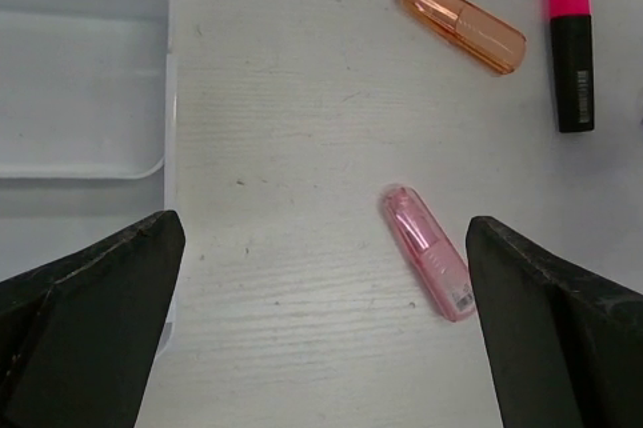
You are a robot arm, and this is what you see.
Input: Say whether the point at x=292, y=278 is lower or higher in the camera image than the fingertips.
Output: lower
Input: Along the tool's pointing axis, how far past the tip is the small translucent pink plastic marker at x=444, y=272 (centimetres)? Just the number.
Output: 6.1
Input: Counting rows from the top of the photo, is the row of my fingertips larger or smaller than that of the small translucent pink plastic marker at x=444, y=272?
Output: smaller
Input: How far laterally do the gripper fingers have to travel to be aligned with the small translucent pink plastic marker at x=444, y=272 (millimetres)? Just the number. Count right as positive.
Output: +64
